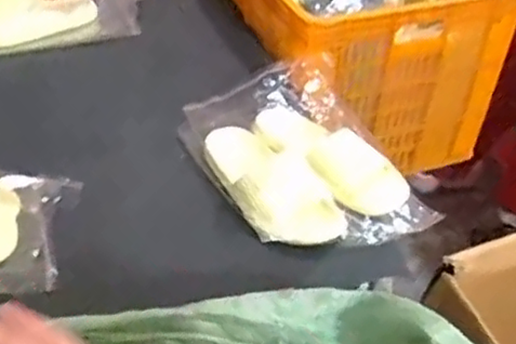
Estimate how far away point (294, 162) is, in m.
1.027
